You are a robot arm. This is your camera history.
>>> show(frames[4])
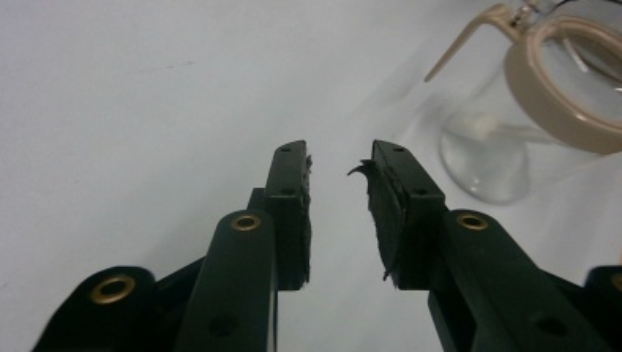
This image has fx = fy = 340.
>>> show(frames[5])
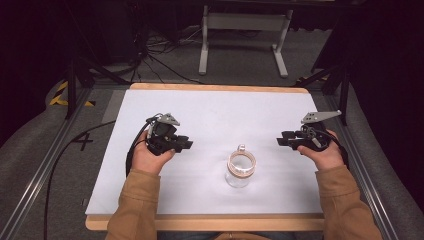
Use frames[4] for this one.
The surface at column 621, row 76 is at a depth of 7.3 in.
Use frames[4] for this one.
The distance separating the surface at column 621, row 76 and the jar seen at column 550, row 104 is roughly 2.5 in.
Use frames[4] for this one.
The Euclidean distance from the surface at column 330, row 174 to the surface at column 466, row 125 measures 4.5 in.
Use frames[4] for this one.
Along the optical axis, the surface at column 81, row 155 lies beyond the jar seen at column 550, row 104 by 1.5 in.
